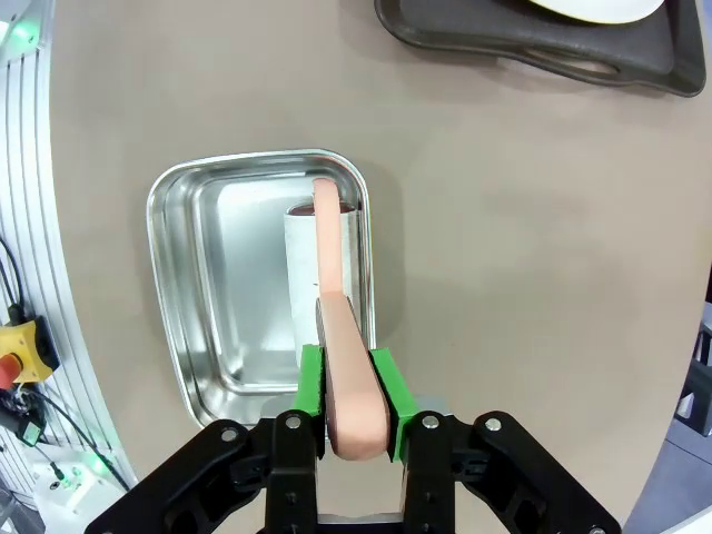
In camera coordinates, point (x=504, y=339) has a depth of 30 cm.
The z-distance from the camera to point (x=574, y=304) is 30 cm.
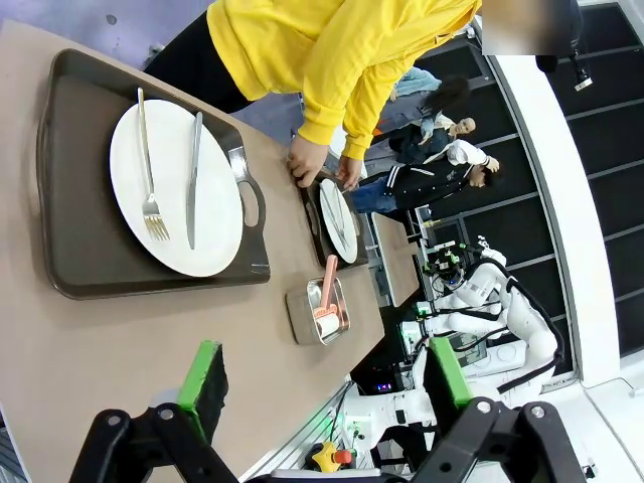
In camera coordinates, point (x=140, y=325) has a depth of 37 cm.
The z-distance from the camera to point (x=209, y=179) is 53 cm.
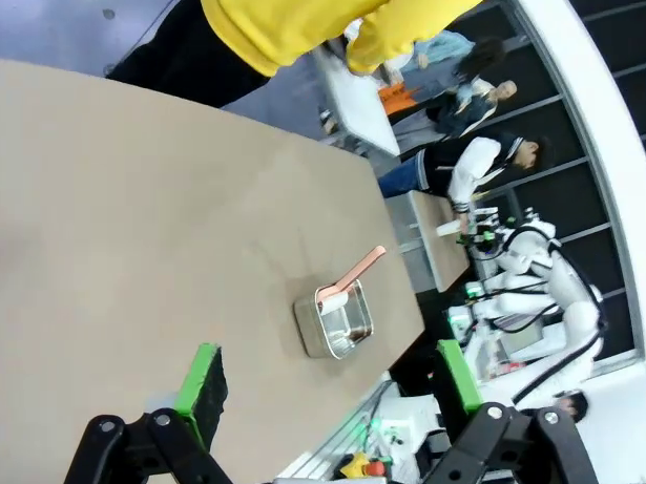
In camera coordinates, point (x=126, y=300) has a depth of 38 cm.
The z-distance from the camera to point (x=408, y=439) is 100 cm.
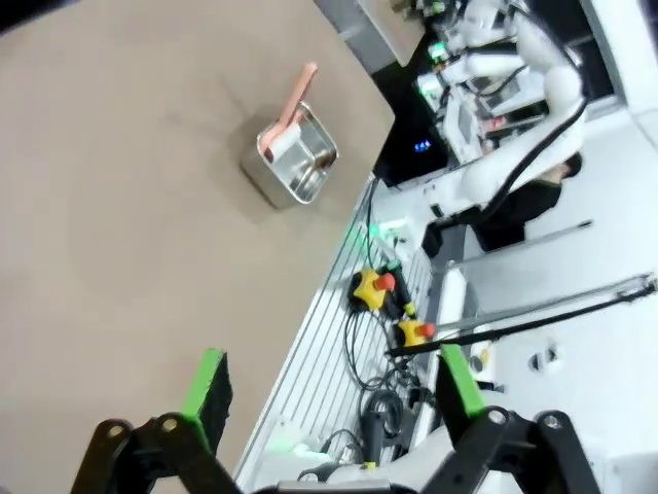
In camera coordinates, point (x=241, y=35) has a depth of 62 cm.
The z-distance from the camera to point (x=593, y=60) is 303 cm.
